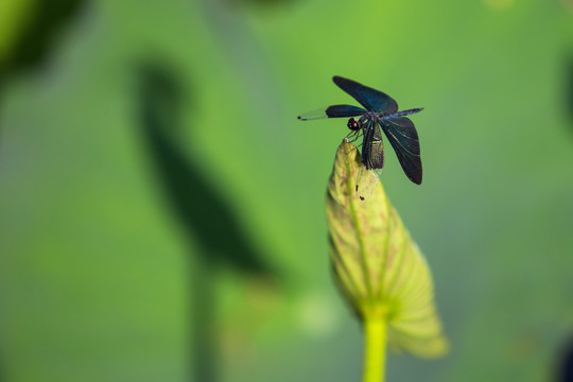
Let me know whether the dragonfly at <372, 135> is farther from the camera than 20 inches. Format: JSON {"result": false}
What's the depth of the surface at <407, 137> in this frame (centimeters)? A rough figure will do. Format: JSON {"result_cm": 41}
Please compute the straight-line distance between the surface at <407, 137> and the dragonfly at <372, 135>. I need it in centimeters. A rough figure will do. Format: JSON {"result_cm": 2}
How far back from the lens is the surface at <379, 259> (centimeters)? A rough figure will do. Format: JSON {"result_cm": 42}
